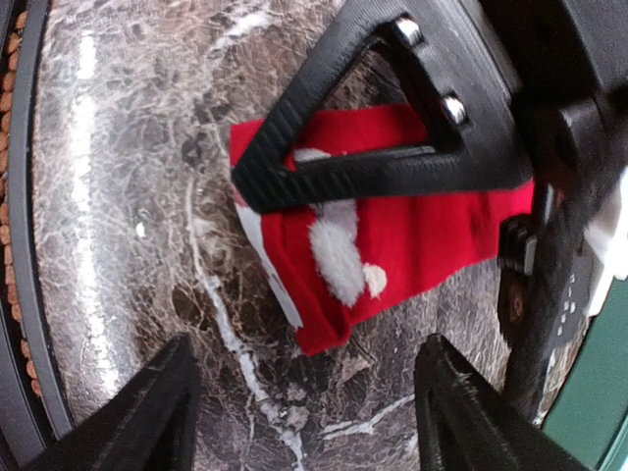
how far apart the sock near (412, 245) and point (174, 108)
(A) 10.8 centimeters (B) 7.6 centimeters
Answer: (A) 10.8 centimeters
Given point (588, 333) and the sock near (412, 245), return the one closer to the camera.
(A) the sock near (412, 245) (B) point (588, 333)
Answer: (A) the sock near (412, 245)
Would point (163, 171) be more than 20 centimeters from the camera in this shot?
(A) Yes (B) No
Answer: (B) No
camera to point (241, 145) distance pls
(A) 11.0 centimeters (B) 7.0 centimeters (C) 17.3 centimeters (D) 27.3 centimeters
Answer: (A) 11.0 centimeters
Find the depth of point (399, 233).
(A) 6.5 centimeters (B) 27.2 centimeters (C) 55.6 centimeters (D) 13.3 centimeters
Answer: (D) 13.3 centimeters
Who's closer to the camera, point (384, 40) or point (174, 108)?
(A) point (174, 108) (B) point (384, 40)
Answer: (B) point (384, 40)
